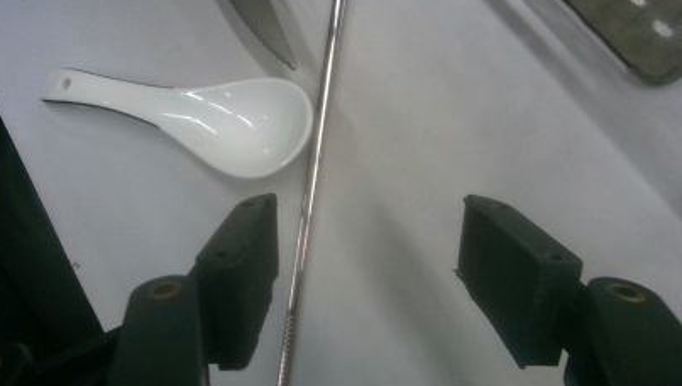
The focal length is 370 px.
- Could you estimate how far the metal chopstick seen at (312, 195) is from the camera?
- 15.3 centimeters
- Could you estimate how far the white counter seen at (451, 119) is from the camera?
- 15.5 centimeters
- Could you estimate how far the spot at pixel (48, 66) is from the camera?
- 17.3 centimeters
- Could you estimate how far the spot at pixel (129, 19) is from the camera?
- 17.4 centimeters
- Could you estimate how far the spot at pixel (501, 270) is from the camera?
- 7.9 centimeters
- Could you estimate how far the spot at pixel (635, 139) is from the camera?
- 14.8 centimeters
